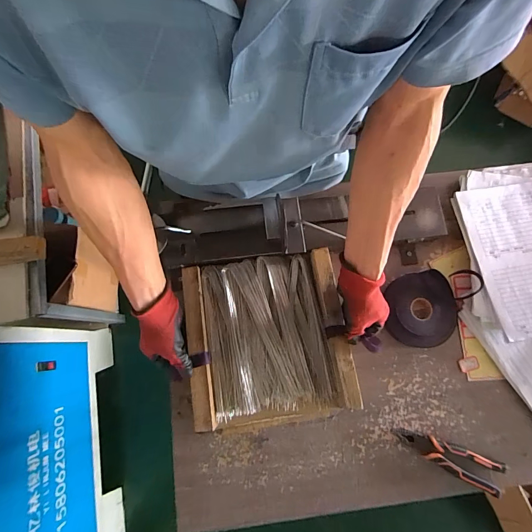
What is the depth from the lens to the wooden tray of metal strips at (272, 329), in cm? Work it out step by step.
Edge pixels: (189, 383), (354, 359)
True size parallel to the image plane ~ 28.8 cm
Size in the image = sqrt((354 - 189)**2 + (383 - 359)**2) = 167 px
Focal length ~ 330 px
Depth = focal length * true size / size in the image = 330 * 28.8 / 167 = 56.9 cm
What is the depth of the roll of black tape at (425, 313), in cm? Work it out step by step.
Edge pixels: (428, 269), (428, 348)
True size parallel to the image plane ~ 15.1 cm
Size in the image = 348 - 269 = 79 px
Depth = focal length * true size / size in the image = 330 * 15.1 / 79 = 63.1 cm
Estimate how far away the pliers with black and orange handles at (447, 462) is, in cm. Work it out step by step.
Edge pixels: (392, 428), (503, 473)
True size parallel to the image plane ~ 20.8 cm
Size in the image = sqrt((503 - 392)**2 + (473 - 428)**2) = 120 px
Depth = focal length * true size / size in the image = 330 * 20.8 / 120 = 57.2 cm
